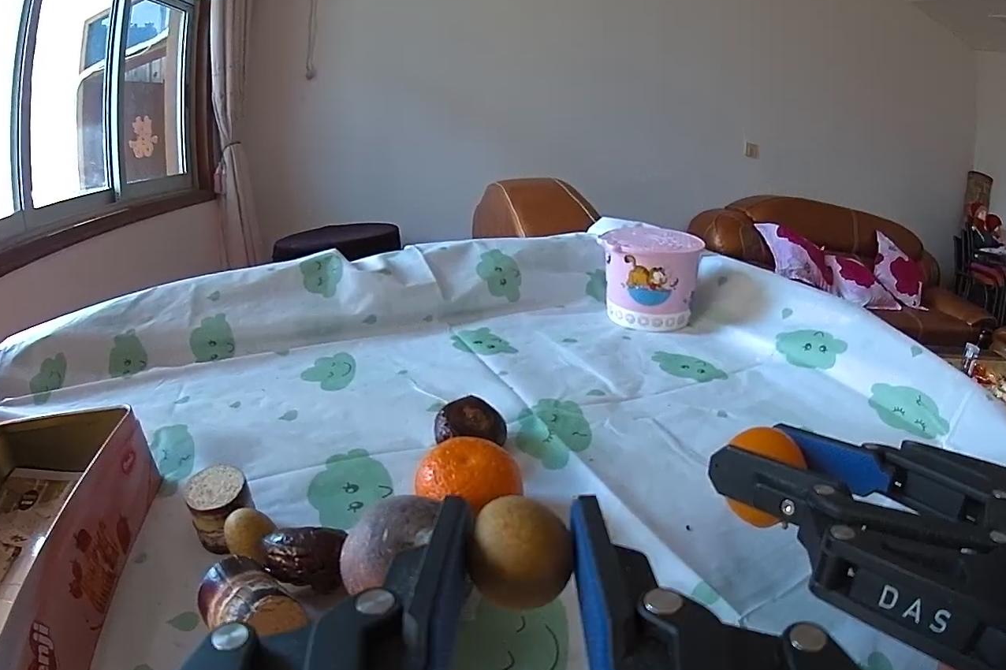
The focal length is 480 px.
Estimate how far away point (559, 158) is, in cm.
234.7
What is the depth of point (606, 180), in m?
2.42
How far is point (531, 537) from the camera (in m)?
0.10
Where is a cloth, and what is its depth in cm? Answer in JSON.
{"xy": [307, 374], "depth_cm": 35.1}
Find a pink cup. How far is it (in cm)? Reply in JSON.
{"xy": [653, 267], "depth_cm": 41.2}
